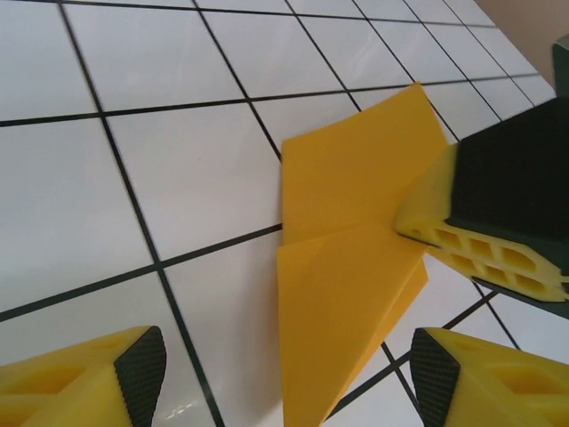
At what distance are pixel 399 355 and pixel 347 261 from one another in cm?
8.2

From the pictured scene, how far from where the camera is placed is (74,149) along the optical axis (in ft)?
0.621

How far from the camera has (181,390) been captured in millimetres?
154

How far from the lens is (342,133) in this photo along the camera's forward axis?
24.8 centimetres

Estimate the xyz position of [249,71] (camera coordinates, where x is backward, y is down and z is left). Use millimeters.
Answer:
(-273, -112, 26)

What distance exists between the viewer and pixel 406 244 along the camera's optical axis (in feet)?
0.497

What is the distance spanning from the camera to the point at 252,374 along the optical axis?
16.9cm

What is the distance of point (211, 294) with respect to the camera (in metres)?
0.180

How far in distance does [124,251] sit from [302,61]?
0.223 meters

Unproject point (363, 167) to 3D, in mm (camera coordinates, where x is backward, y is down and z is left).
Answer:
(-220, -30, -50)

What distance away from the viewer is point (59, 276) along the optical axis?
0.518ft

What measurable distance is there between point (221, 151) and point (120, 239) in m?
0.084

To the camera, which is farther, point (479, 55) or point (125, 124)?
point (479, 55)

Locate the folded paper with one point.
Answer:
(351,222)

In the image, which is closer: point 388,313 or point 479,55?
point 388,313

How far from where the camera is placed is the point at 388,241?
6.20 inches

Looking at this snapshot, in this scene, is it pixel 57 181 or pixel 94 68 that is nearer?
pixel 57 181

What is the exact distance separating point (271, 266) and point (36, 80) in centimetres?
17.3
